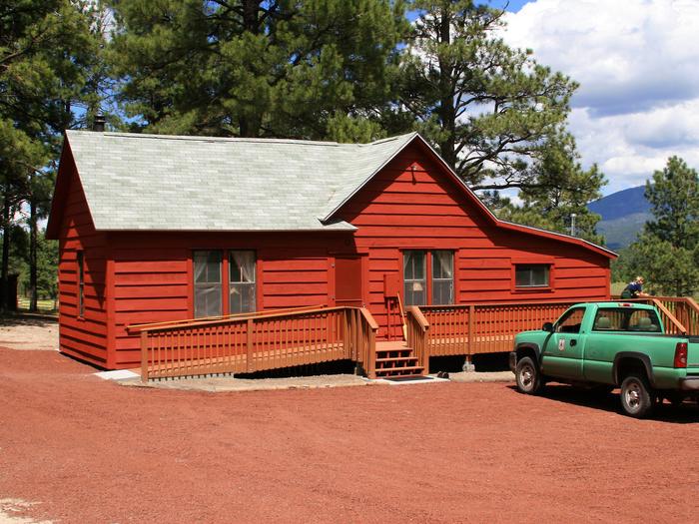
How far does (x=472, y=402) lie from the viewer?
15086 millimetres

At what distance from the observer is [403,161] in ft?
70.2

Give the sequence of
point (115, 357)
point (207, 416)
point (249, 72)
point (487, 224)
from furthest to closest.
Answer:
point (249, 72), point (487, 224), point (115, 357), point (207, 416)

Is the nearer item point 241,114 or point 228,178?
point 228,178

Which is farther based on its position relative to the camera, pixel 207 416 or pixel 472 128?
pixel 472 128

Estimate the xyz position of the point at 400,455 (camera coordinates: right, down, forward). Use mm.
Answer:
(643, 2423, 10469)

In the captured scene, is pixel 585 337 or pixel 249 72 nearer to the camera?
pixel 585 337

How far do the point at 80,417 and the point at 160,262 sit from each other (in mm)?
6807

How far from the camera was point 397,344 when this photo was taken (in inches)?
773

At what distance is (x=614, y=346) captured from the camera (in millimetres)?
13914

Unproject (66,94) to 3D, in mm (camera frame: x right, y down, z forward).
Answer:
(-12082, -7160, 35719)

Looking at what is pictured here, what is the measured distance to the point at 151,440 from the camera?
10.9m

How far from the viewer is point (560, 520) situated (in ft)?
25.1

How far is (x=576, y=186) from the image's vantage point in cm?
3941

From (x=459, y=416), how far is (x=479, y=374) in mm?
6187

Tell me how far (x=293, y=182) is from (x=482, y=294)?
5888 millimetres

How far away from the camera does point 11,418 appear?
11.9 m

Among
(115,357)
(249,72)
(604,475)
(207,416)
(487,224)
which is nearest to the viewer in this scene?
(604,475)

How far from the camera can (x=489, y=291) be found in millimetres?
22562

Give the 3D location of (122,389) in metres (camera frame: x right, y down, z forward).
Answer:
(-4.16, 2.34, 15.33)

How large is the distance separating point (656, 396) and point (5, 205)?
109ft

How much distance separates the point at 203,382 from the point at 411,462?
7363 mm

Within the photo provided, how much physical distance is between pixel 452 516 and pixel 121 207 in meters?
12.8
